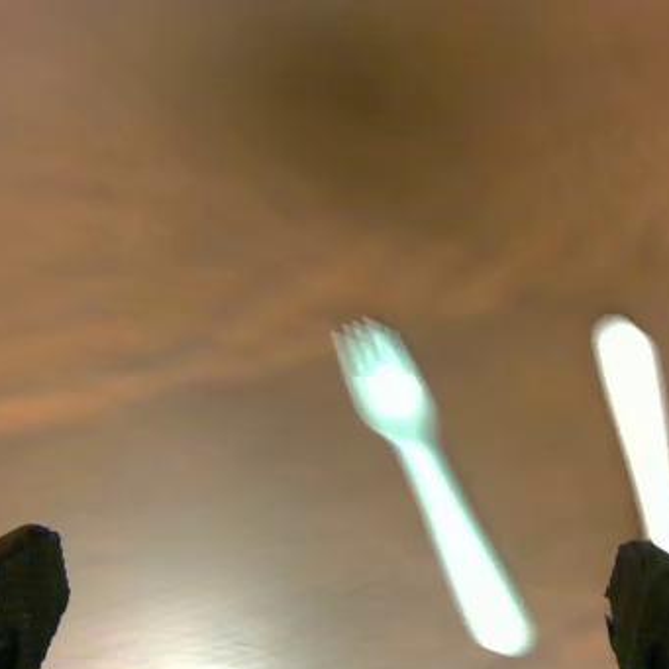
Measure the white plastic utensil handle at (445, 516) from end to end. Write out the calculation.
True size ≈ 10.9 cm
Edge pixels: (408, 441), (515, 656)
Size in the image = √((515 - 408)² + (656 - 441)²) = 240 px
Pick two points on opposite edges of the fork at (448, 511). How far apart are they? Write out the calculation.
True size ≈ 17.0 cm
Edge pixels: (354, 323), (519, 653)
Size in the image = √((519 - 354)² + (653 - 323)²) = 369 px
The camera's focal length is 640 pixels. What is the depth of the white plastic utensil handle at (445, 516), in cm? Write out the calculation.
Distance from the camera = focal length · true size / size in the image = 640 · 10.9 / 240 = 29.1 cm
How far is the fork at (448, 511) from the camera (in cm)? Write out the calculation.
Distance from the camera = focal length · true size / size in the image = 640 · 17.0 / 369 = 29.5 cm
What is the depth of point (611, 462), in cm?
29.8
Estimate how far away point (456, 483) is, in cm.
29.6
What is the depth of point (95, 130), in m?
0.30
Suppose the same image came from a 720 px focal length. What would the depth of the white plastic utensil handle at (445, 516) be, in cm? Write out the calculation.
Distance from the camera = focal length · true size / size in the image = 720 · 10.9 / 240 = 32.7 cm
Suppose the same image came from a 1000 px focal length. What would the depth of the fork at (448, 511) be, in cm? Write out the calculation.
Distance from the camera = focal length · true size / size in the image = 1000 · 17.0 / 369 = 46.1 cm
